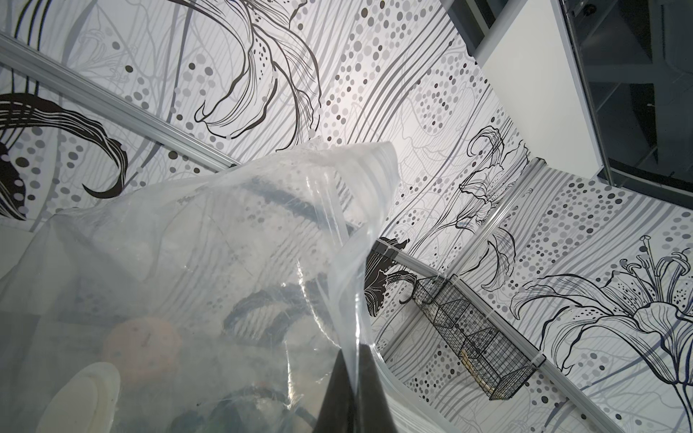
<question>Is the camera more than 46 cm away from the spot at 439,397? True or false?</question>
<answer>True</answer>
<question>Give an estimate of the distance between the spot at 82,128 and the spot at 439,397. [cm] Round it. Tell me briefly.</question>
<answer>Straight-line distance, the spot at 82,128 to the spot at 439,397: 113 cm.</answer>
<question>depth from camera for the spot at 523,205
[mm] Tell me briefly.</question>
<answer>From where the picture was taken, the spot at 523,205 is about 895 mm away.</answer>
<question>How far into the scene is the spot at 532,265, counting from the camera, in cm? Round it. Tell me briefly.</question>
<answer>The z-distance from the camera to the spot at 532,265 is 80 cm.</answer>
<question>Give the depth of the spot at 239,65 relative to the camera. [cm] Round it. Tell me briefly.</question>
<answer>Measured from the camera, the spot at 239,65 is 45 cm away.</answer>
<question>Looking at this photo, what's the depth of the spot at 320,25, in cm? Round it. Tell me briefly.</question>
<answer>The spot at 320,25 appears at a camera distance of 48 cm.</answer>
